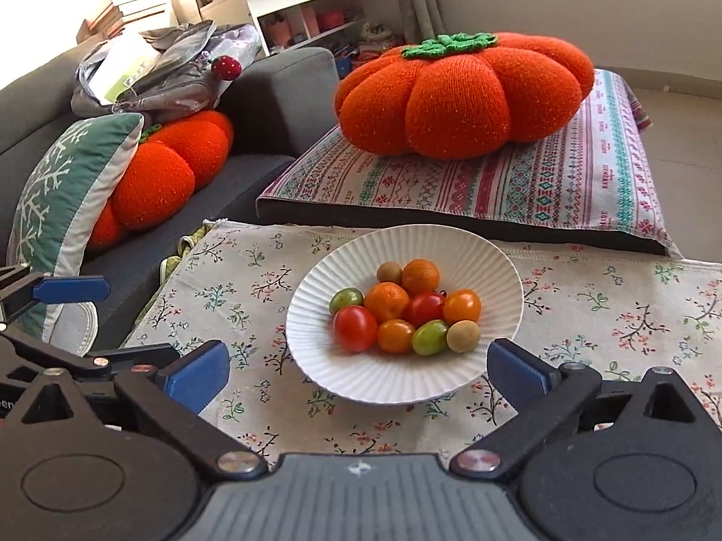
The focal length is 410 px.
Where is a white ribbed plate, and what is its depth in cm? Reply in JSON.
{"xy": [374, 376], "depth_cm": 32.1}
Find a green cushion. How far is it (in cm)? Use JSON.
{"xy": [64, 196], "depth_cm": 47.1}
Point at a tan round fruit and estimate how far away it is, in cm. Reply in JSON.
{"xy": [463, 336], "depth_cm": 31.1}
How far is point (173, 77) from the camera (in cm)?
66.9
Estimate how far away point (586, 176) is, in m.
0.40
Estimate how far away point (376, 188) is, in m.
0.52
